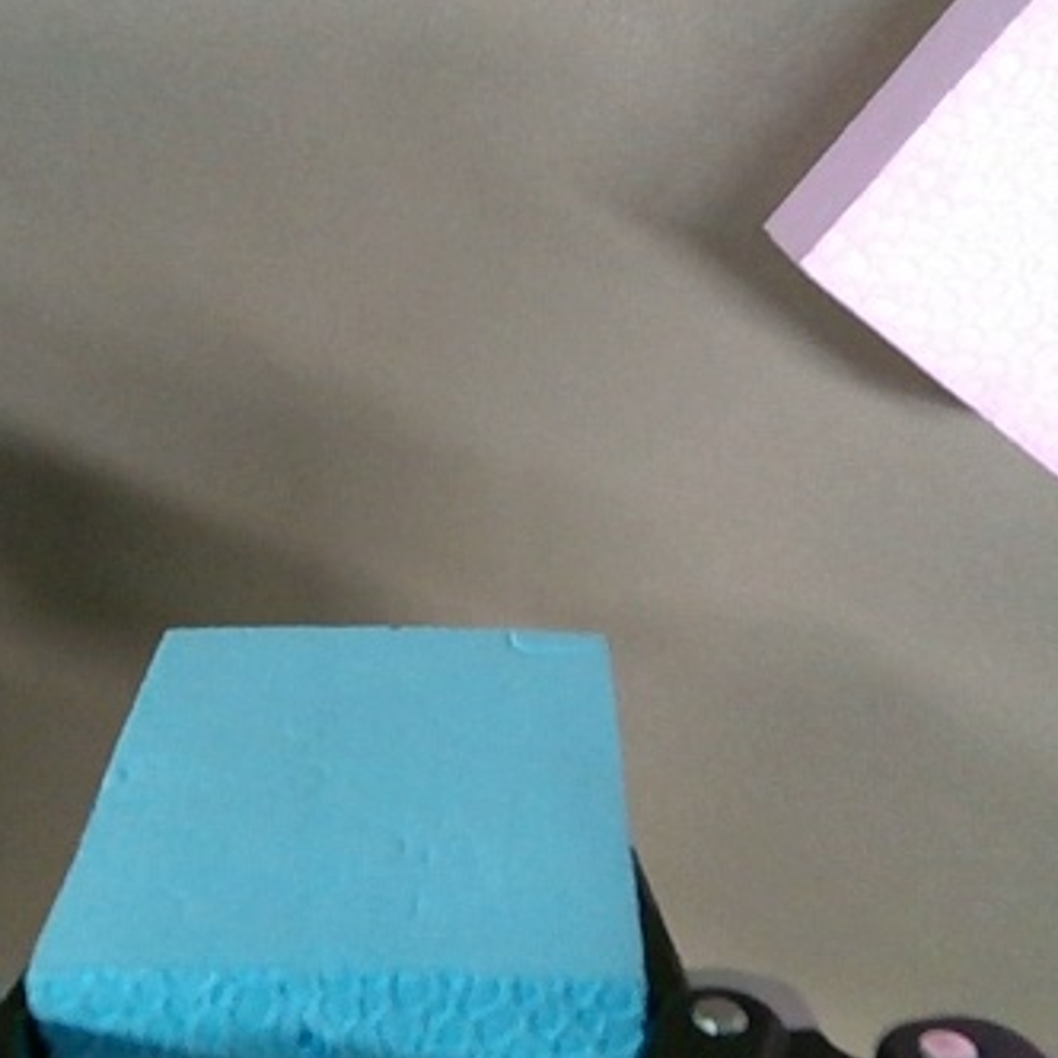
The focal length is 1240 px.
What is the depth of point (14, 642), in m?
0.293
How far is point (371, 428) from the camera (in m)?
0.263
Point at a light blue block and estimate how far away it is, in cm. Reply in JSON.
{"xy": [336, 973], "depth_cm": 11.1}
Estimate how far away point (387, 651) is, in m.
0.161
